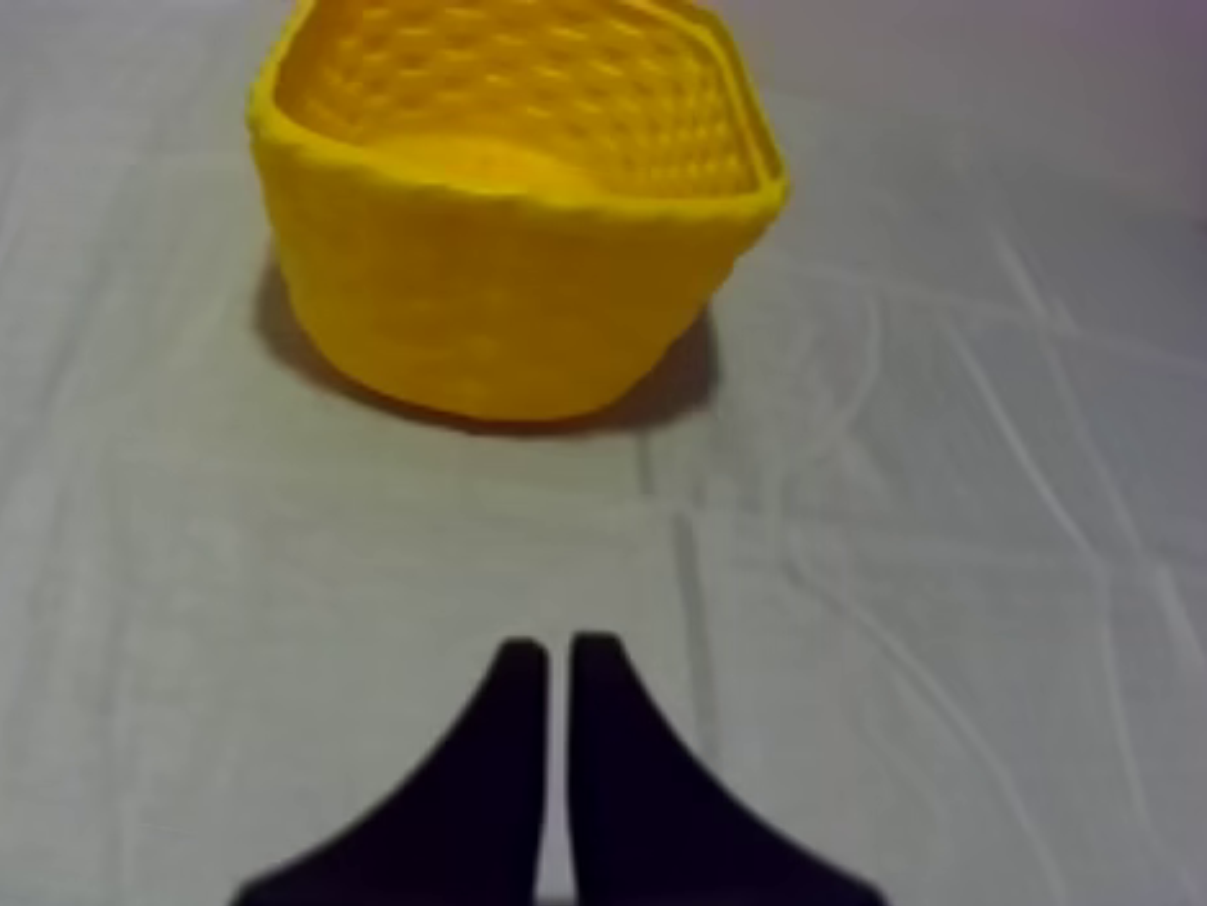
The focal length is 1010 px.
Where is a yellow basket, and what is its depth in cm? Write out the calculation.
Location: (510, 266)
Edge pixels: (268, 209), (778, 209)
Apparent span = 778 - 268 = 510 px
Real span ≈ 15.9 cm
Depth = focal length × real span / apparent span = 1010 × 15.9 / 510 = 31.5 cm
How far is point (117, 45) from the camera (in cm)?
47.7
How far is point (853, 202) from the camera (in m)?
0.54
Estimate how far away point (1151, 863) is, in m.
0.30
